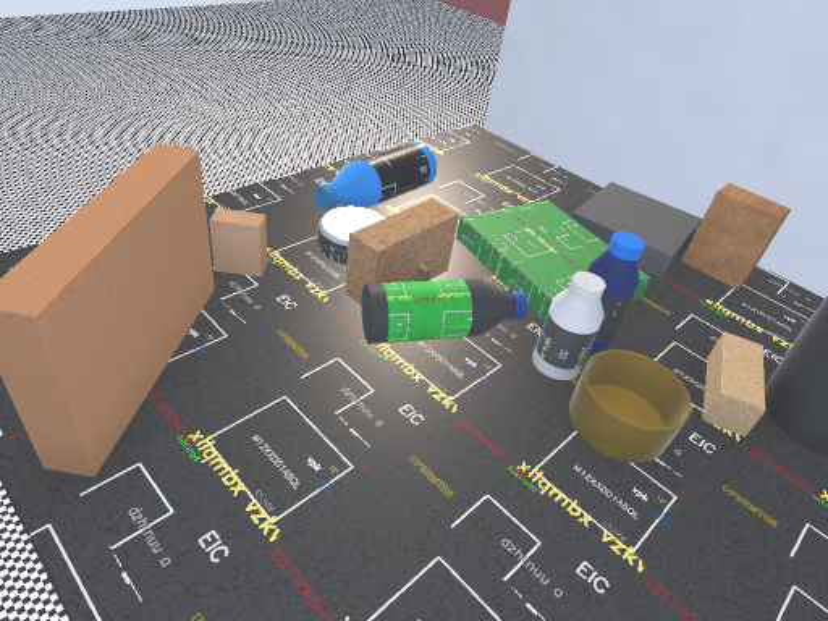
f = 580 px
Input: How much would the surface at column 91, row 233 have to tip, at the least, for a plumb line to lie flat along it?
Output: 90°
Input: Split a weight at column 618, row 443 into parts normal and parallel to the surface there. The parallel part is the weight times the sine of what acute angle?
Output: 88°
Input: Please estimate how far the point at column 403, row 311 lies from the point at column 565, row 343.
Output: 15.4 cm
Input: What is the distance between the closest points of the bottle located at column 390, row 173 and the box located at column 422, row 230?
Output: 10.0 cm
